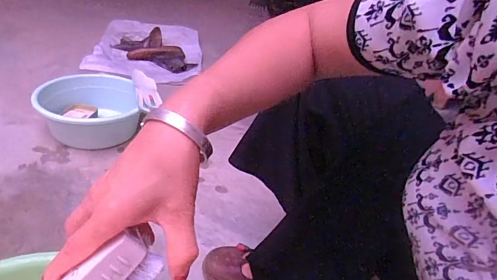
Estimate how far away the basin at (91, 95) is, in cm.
104.9
